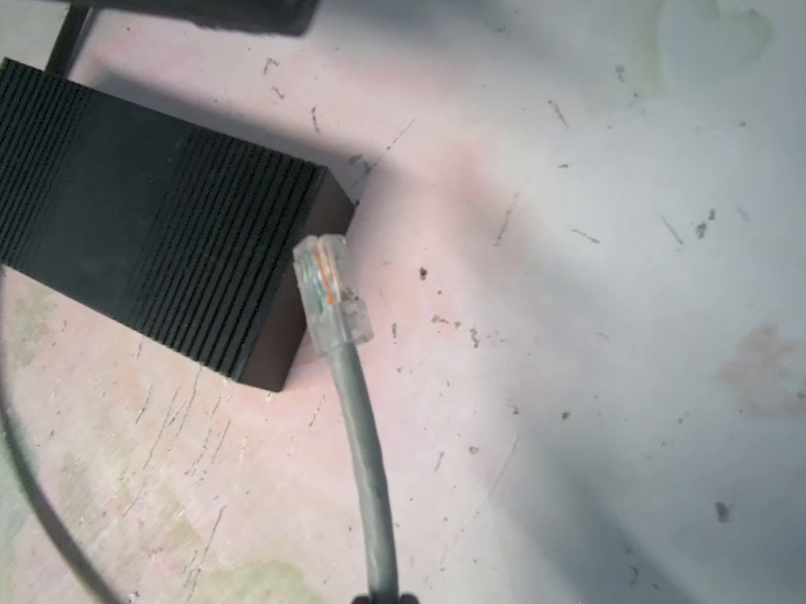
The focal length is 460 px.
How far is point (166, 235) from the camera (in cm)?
14.8
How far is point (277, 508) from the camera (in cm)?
15.6
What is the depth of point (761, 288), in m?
0.134
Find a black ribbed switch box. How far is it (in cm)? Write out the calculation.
Pixel: (157, 217)
Edges: (103, 313), (182, 120)
Size in the image = √((182 − 103)² + (313 − 120)²) = 209 px
Physical size ≈ 6.5 cm
Distance = focal length × physical size ÷ size in the image = 460 × 6.5 ÷ 209 = 14.3 cm
